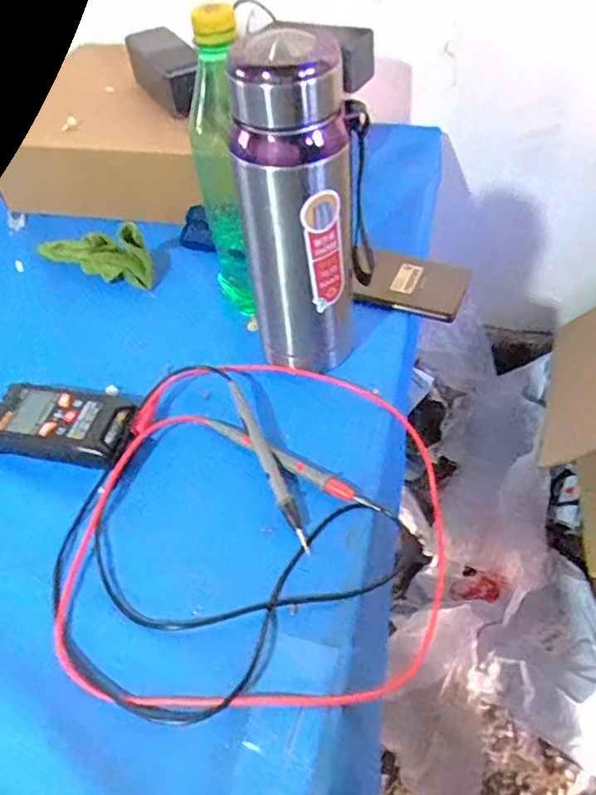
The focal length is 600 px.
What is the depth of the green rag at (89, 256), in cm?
60.0
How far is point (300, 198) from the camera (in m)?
0.397
